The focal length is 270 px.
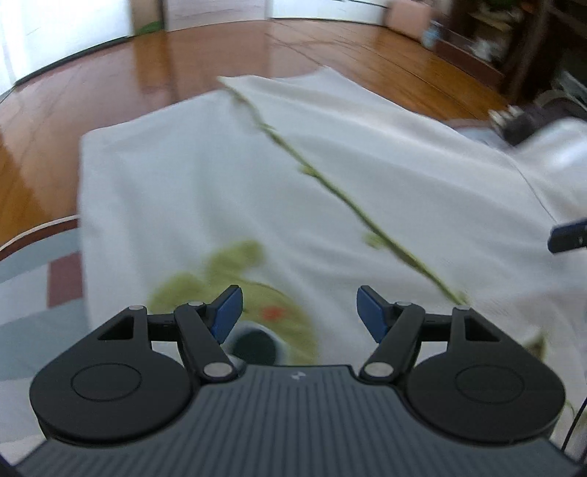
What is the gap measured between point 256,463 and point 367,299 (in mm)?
101

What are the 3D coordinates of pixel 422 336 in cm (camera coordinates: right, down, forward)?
(4.6, 3.6, 9.1)

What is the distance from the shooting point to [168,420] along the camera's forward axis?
1.71 inches

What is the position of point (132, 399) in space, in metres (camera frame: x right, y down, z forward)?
(-0.039, 0.037, 0.046)

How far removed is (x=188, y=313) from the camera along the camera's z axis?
0.094 m

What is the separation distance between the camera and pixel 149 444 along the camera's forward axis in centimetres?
3.6

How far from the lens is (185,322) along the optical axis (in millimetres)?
87

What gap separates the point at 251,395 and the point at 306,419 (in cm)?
1.4

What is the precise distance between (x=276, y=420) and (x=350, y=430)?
0.015 meters

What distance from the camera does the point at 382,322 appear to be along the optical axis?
0.108 m

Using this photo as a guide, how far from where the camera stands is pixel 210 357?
2.67 inches

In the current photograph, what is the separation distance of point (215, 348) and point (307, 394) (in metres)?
0.032

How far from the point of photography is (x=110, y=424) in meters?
0.037

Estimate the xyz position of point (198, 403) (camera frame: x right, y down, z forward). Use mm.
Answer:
(-22, 36, 50)

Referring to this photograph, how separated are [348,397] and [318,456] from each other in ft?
0.057

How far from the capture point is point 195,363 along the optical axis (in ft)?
0.214

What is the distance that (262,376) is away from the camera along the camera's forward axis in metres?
0.061
